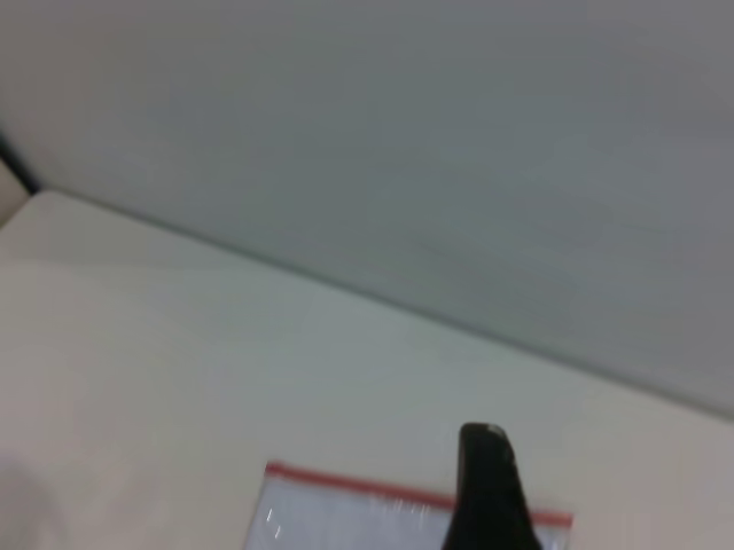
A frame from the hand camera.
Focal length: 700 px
<question>Is the bag @ (344, 521) more distant from the camera than 300 mm?</question>
<answer>Yep.</answer>
<question>Give an estimate of the distance between the grey wall @ (459, 172) and pixel (186, 117). Tell me briefly.</question>
<answer>About 288 mm apart.</answer>
<question>how far away is the zipper @ (344, 484) from pixel (639, 426)
Tell me briefly.</question>
<answer>roughly 316 mm</answer>
<question>Find the distance between pixel (639, 426) and the camera. Answer in a sentence.</question>
<answer>Its depth is about 739 mm.</answer>
